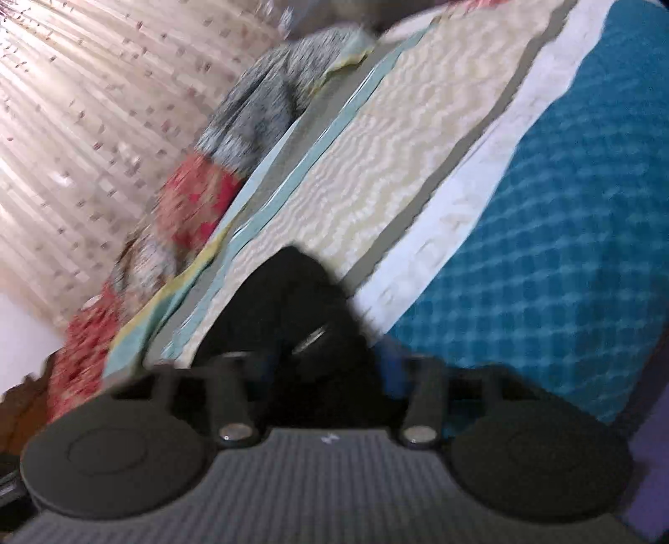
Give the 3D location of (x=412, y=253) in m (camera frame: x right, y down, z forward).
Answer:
(0.051, -0.010, 0.195)

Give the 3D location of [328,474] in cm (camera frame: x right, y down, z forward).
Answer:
(-0.1, 3.4, 4.5)

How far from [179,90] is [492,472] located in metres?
1.52

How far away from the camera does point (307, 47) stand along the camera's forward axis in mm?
670

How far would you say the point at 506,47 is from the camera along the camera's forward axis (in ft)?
0.72

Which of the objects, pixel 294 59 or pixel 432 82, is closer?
pixel 432 82

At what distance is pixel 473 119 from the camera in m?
0.21

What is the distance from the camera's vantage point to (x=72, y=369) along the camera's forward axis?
88.8 centimetres

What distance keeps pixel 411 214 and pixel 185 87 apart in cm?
137.2

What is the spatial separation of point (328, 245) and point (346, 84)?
0.47 metres

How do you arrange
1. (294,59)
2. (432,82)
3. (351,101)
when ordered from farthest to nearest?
(294,59), (351,101), (432,82)

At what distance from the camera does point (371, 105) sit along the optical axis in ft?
1.37

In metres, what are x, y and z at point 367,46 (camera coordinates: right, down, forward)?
(0.083, -0.516, 0.586)

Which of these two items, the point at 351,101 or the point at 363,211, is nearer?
the point at 363,211

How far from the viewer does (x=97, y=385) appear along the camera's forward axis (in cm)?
82.1

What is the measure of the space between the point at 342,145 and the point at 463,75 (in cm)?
20.4

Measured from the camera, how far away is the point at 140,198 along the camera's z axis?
3.976ft

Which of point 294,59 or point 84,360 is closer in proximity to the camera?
point 294,59

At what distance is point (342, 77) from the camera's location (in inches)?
23.53

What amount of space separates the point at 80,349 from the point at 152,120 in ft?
3.38

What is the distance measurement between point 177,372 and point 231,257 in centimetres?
47.6

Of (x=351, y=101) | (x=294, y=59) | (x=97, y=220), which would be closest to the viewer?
(x=351, y=101)

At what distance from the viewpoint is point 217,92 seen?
116.8cm
